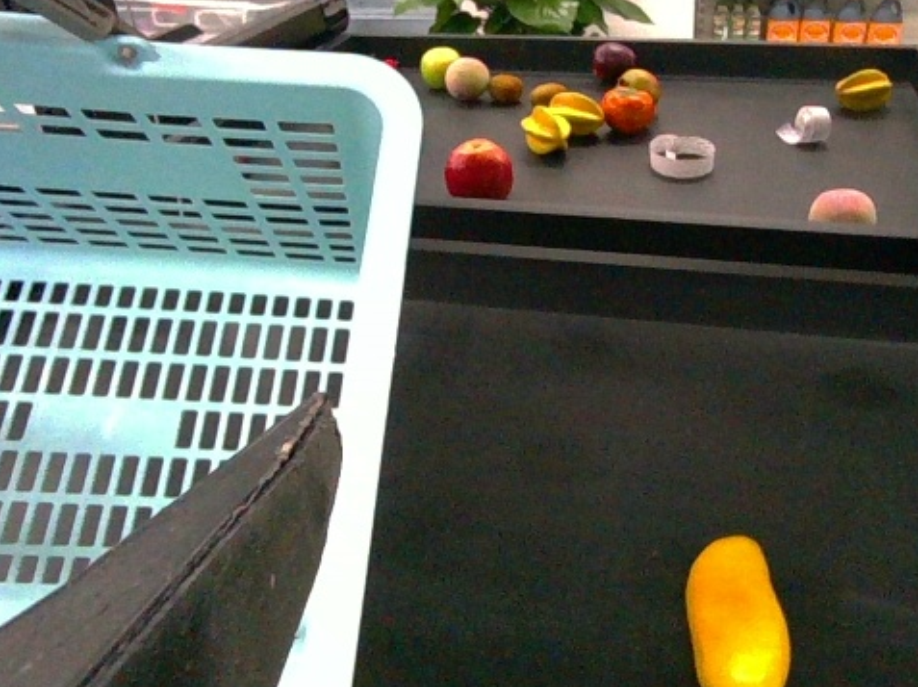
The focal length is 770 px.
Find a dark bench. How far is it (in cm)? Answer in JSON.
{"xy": [593, 443], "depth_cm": 68.7}
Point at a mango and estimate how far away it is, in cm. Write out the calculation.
Location: (738, 616)
Edge pixels: (687, 627), (781, 608)
Span in the image = sqrt((781 - 687)**2 + (627 - 608)**2) = 96 px
Physical span ~ 6.3 cm
Depth = focal length * physical span / span in the image = 770 * 6.3 / 96 = 50.5 cm
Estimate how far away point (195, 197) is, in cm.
41.9
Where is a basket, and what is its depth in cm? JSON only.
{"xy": [153, 154], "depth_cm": 38.5}
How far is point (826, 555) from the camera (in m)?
0.58
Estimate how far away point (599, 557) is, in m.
0.59
